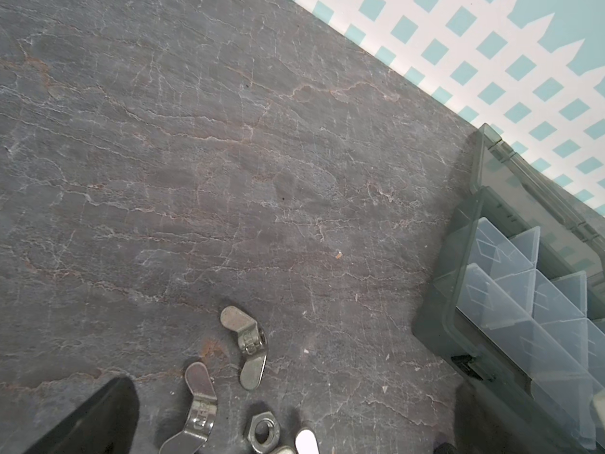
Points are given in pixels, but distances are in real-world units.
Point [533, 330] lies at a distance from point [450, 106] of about 39.1 centimeters.
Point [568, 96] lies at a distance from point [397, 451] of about 56.2 centimeters.
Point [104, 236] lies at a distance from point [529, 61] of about 60.5 centimeters.
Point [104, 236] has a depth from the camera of 22.6 centimeters.
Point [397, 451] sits 26.3 centimeters from the camera.
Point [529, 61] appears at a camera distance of 49.3 centimeters.
